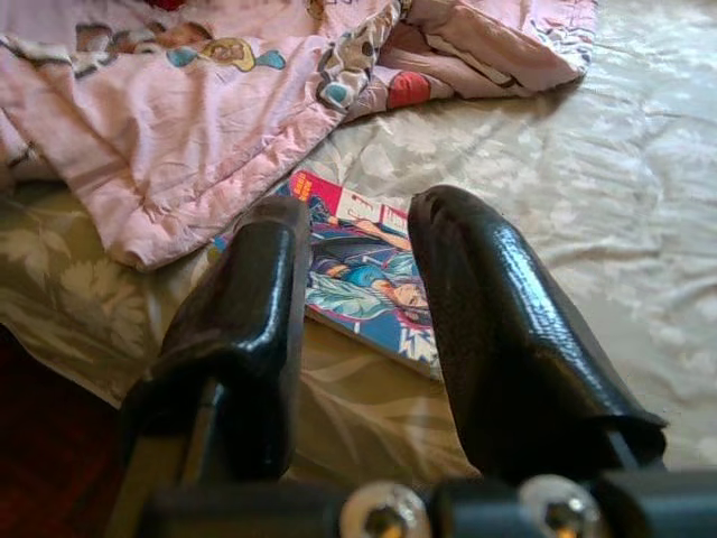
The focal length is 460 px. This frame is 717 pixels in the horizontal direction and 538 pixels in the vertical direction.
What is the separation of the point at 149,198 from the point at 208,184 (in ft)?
0.181

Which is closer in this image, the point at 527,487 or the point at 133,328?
the point at 527,487

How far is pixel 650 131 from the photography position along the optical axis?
0.607m

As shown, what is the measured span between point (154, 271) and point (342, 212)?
0.176 metres

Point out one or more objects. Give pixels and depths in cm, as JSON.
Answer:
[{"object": "magazine", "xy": [364, 270], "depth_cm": 38.2}]

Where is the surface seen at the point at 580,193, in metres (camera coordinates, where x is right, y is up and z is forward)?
(0.252, 0.082, 0.504)

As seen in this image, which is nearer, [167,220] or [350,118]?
[167,220]

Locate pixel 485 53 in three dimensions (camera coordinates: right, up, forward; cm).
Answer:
(17.4, 28.9, 60.5)

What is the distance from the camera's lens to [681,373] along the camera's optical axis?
0.356 m

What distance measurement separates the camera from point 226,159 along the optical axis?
0.452 meters

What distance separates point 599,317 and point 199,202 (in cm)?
37.1

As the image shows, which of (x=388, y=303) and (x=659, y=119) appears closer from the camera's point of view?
(x=388, y=303)

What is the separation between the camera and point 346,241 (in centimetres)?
40.3

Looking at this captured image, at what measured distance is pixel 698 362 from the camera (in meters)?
0.364

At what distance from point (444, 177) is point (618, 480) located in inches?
18.25

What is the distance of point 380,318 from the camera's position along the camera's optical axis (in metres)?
0.350

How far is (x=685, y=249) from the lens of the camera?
0.454 m

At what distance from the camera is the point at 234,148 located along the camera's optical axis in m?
0.463
